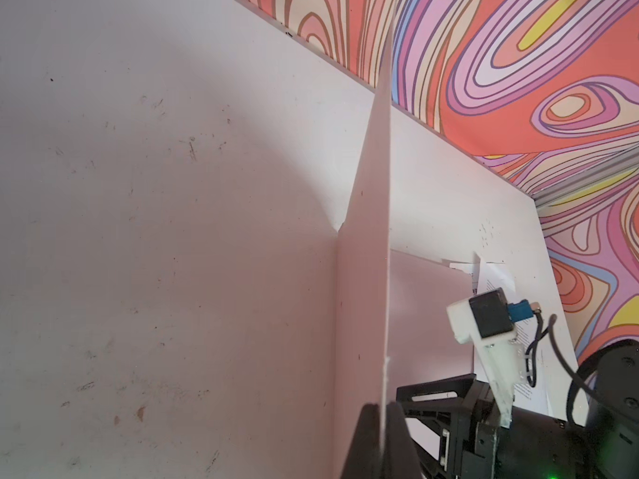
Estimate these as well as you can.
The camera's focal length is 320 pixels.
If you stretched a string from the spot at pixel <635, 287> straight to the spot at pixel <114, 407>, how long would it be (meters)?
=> Approx. 0.895 meters
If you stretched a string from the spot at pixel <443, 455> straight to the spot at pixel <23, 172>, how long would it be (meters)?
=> Approx. 0.347 meters
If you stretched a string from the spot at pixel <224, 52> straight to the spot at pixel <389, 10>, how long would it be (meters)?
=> Approx. 0.234 meters
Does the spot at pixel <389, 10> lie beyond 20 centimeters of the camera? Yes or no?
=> Yes
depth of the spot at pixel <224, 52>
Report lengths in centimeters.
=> Approx. 36.5 centimeters
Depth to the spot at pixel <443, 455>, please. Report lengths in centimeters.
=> Approx. 22.9 centimeters
